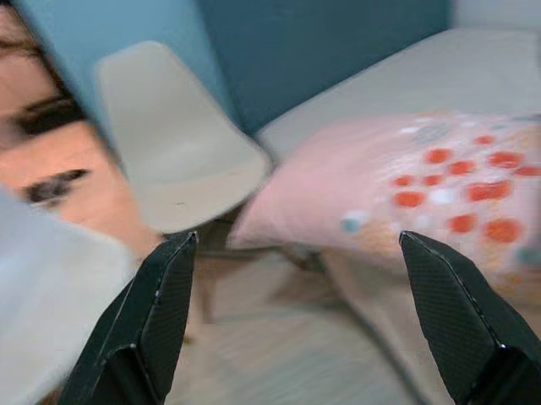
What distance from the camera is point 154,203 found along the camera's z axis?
0.897m

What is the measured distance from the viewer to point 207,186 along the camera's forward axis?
92.5 centimetres

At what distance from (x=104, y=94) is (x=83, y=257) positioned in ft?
1.566

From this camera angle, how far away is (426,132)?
55.4 centimetres

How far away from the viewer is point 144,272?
8.5cm

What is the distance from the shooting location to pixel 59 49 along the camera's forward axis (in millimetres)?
925

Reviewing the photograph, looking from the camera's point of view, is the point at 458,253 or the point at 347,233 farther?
the point at 347,233

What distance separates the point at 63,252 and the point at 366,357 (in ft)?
2.623

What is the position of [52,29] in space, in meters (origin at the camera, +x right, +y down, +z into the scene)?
(-0.573, -0.441, 0.898)

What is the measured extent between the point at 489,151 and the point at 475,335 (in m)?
0.475

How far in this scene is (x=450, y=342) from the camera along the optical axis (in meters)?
0.083

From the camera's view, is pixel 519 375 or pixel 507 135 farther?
pixel 507 135

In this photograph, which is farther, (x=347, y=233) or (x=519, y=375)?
(x=347, y=233)

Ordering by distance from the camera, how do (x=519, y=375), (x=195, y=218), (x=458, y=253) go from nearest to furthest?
(x=519, y=375) < (x=458, y=253) < (x=195, y=218)

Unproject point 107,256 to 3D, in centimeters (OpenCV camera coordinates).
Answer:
(-37.4, 13.6, 78.3)

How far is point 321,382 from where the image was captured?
85.3cm

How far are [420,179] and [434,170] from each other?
0.077 ft

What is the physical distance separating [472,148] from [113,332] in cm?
52.9

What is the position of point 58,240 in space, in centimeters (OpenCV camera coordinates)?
(-52.4, 10.5, 84.2)

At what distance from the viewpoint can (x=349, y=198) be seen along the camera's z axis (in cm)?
52.2

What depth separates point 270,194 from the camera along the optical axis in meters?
0.637

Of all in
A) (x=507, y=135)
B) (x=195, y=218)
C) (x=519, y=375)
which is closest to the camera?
(x=519, y=375)
